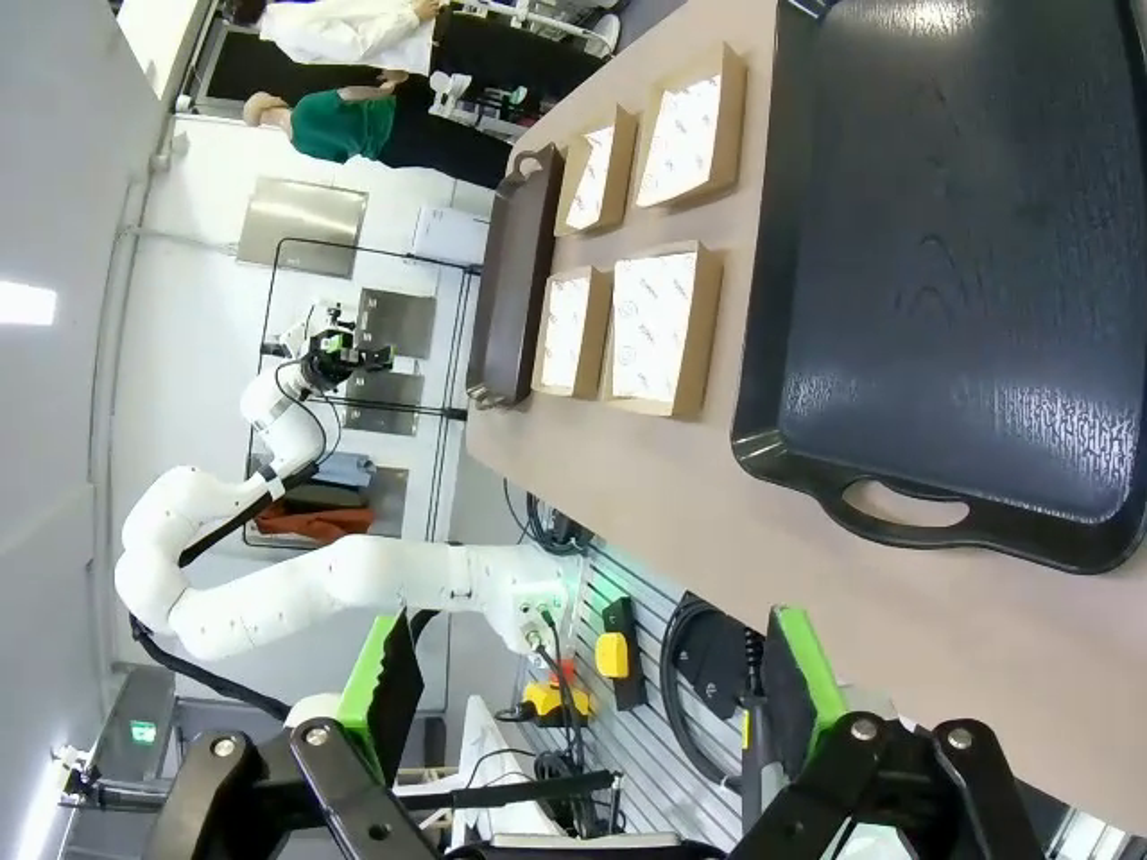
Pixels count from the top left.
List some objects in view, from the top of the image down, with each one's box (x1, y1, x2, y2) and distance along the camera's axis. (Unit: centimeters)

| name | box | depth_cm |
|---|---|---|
| black tray | [733, 0, 1147, 573] | 30.8 |
| cardboard box | [634, 43, 747, 208] | 52.4 |
| cardboard box | [556, 108, 638, 236] | 72.2 |
| black tray | [466, 145, 565, 408] | 93.7 |
| cardboard box | [602, 242, 722, 417] | 55.6 |
| cardboard box | [532, 267, 613, 400] | 71.7 |
| blue cloth | [314, 452, 375, 489] | 385.9 |
| orange cloth | [256, 502, 373, 545] | 373.3 |
| yellow power plug | [595, 632, 629, 679] | 83.8 |

